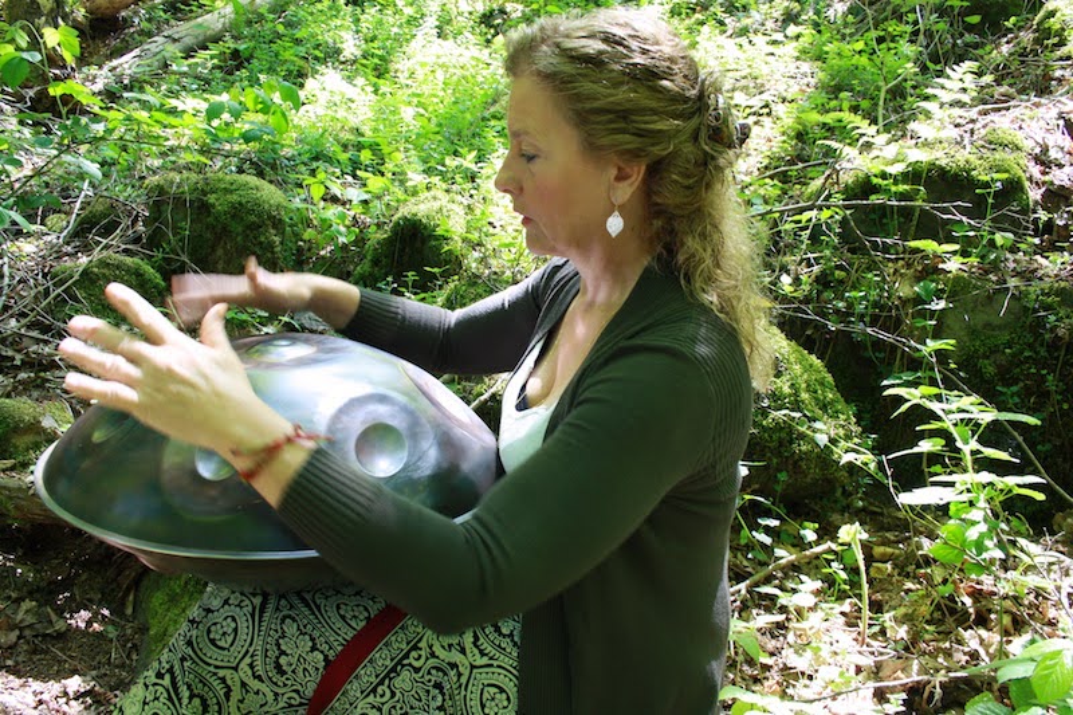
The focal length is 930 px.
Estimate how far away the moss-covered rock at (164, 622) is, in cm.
260.0
